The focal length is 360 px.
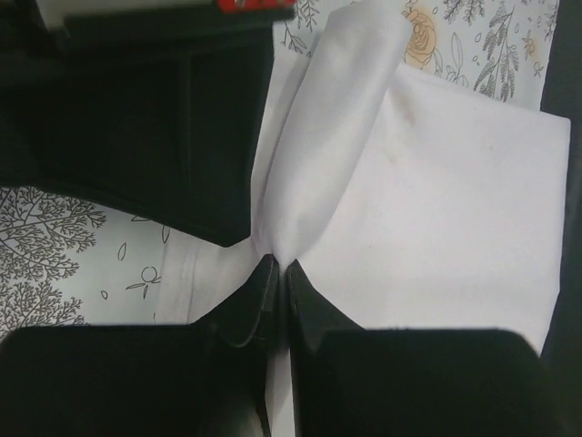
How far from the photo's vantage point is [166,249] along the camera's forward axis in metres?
0.158

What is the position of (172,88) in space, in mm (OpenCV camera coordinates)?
(-27, -32, 85)

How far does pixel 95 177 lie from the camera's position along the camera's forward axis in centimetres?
8.7

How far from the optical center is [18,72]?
58 mm

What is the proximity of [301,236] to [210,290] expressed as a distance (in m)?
0.050

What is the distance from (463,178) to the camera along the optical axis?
8.29 inches

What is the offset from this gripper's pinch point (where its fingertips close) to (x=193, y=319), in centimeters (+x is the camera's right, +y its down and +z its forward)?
(-4.0, 2.7, 1.5)

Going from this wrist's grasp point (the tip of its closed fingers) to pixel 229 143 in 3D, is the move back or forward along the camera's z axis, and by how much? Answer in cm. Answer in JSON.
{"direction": "back", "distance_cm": 3.9}

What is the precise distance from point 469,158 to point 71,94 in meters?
0.206

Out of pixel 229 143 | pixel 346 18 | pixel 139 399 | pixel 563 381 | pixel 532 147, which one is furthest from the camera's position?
pixel 563 381

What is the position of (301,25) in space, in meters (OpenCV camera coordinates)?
(0.009, -0.097, 0.175)

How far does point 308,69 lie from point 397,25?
0.161 feet

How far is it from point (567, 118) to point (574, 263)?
11.0cm

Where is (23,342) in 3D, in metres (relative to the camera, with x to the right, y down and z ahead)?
(-0.025, 0.011, 0.033)

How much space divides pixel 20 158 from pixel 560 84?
32.2cm

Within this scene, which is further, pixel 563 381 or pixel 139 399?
pixel 563 381

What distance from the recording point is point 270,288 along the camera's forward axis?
0.107 meters

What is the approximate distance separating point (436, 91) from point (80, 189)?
0.607ft

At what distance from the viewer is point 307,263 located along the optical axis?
0.179m

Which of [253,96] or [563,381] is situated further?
[563,381]

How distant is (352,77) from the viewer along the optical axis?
0.168m

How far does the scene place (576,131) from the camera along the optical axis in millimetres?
264

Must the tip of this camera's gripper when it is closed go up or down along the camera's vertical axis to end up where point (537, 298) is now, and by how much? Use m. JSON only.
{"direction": "down", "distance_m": 0.038}

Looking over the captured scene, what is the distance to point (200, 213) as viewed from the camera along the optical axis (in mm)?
117

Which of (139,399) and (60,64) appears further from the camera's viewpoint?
(60,64)

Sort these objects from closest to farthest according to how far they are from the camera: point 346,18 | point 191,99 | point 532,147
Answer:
point 191,99 → point 346,18 → point 532,147

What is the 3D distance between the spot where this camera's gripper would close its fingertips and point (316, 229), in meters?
0.028
